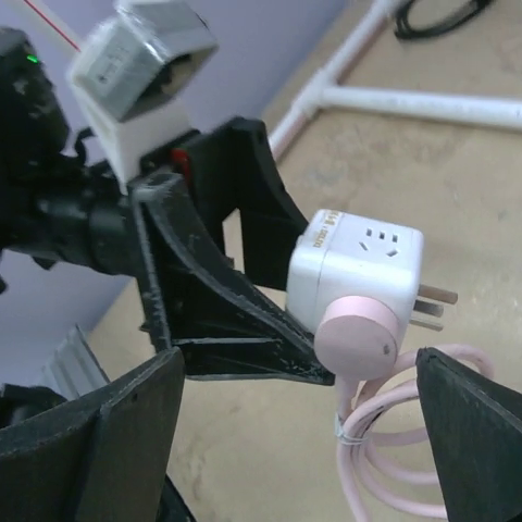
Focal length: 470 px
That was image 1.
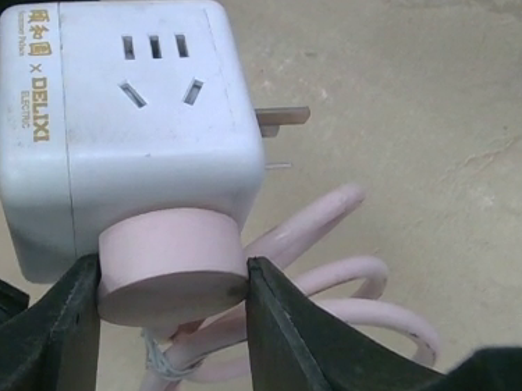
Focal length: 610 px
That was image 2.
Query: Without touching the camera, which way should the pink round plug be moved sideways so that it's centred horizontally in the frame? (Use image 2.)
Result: Right.
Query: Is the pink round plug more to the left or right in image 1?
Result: Right.
